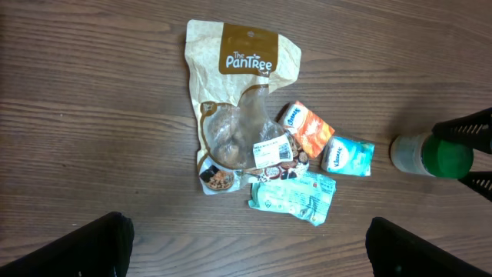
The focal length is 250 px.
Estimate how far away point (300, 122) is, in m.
0.345
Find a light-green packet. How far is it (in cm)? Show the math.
Position in the image: (297, 196)
Edge pixels: (257, 182), (330, 203)
Size in the image = sqrt((330 - 257)**2 + (203 - 182)**2) = 76 px
True size ~ 10.6 cm
Distance = focal length * true size / size in the image = 250 * 10.6 / 76 = 34.9 cm
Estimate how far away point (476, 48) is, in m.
0.471
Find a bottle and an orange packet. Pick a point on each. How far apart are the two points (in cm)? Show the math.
Bottle: at (424, 155), depth ~ 34.9 cm
Orange packet: at (303, 123), depth ~ 34.7 cm
Offset in the image plane ~ 17.8 cm
Depth offset = 34.9 - 34.7 = 0.2 cm
Distance = sqrt(offset in the image plane**2 + depth offset**2) = sqrt(17.8**2 + 0.2**2) = 17.8 cm
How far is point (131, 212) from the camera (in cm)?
32.0
